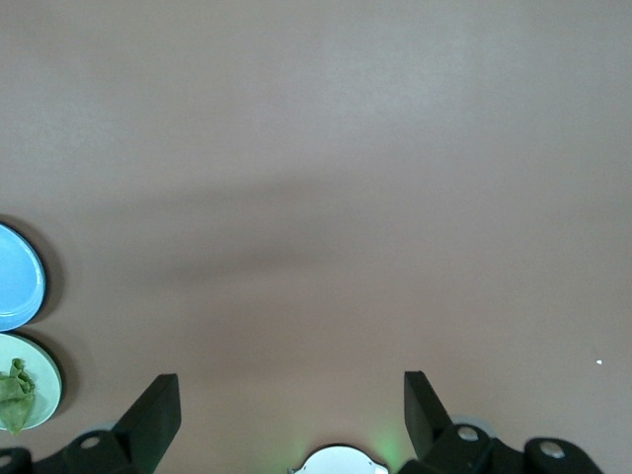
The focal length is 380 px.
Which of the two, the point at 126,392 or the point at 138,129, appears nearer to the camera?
the point at 138,129

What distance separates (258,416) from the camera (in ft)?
2.290

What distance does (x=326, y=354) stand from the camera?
66.0cm

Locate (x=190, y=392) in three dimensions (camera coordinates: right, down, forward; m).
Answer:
(-0.233, 0.280, 0.690)

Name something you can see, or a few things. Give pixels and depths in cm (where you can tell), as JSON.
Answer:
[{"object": "lettuce", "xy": [13, 393]}, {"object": "mint plate", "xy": [46, 380], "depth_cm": 67.2}]

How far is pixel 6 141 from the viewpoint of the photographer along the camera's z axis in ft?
1.909

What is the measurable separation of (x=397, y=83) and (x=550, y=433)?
2.202 ft

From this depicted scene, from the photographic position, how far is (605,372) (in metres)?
0.655

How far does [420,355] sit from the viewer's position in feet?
2.150

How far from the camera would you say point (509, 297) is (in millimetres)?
623

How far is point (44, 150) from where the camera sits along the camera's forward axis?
584mm

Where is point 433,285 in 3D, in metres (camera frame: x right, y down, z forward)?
(0.187, 0.077, 0.622)

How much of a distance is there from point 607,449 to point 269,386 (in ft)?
2.069

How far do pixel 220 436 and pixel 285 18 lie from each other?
0.717m

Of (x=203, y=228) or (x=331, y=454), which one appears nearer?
(x=203, y=228)

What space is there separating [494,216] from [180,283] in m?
0.516

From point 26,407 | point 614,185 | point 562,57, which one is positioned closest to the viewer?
point 562,57

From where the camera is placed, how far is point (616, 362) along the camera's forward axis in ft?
2.131
